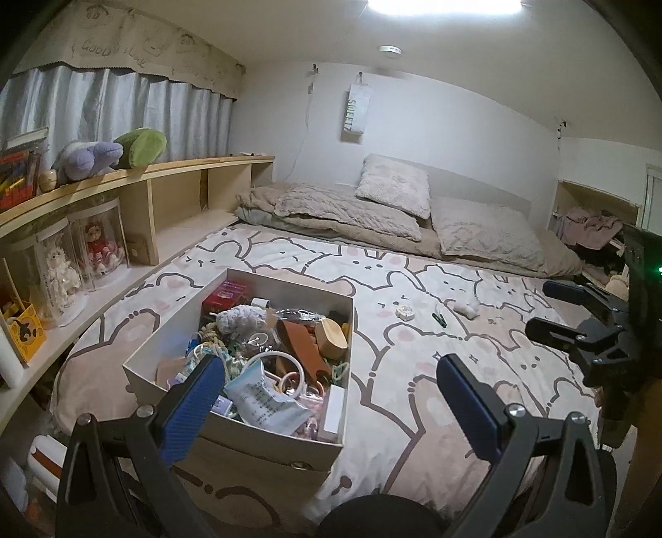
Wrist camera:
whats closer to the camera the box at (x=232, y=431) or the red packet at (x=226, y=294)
the box
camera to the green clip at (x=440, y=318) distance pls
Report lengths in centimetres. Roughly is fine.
about 64 centimetres
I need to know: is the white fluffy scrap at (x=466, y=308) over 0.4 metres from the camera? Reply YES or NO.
YES
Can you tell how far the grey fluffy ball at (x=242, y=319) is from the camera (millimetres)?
about 379 millimetres
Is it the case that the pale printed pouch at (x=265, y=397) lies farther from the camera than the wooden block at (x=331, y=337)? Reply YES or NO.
NO
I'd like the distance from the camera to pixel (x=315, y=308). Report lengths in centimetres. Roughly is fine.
about 50 centimetres
